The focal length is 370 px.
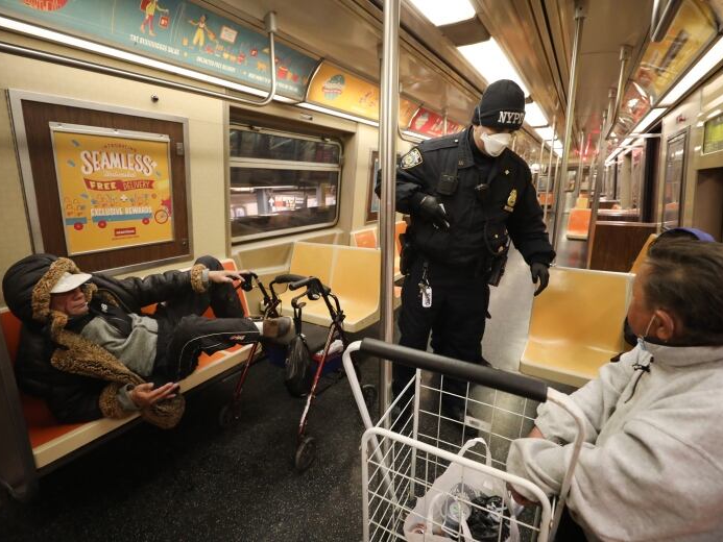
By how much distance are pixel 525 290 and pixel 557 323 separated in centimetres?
346

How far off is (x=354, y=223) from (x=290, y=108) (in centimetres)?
191

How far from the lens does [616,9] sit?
316 centimetres

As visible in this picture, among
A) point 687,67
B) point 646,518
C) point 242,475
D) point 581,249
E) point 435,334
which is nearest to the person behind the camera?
point 646,518

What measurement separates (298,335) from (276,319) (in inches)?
8.9

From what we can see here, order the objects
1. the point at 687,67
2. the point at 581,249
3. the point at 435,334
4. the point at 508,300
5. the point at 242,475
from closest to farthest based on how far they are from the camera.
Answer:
the point at 242,475 → the point at 435,334 → the point at 687,67 → the point at 508,300 → the point at 581,249

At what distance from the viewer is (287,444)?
2.39m

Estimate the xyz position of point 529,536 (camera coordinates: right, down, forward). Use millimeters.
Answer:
(783, 1243, 1787)

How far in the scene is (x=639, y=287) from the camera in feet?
3.32

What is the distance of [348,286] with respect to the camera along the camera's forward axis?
3685 mm

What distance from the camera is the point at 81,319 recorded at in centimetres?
185

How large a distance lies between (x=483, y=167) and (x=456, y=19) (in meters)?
1.46

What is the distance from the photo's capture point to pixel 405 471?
184 centimetres

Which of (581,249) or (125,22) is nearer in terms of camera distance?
(125,22)

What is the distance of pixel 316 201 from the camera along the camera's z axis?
16.1ft

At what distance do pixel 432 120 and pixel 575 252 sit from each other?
4.79 m

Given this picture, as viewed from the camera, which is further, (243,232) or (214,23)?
(243,232)

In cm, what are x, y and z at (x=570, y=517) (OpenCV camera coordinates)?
(62, 73, 114)

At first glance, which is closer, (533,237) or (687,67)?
(533,237)

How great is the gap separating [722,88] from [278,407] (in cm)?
430

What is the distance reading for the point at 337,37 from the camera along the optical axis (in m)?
3.13

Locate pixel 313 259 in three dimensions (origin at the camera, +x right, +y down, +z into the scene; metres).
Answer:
(-0.52, -0.13, 3.97)

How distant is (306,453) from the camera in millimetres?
2178
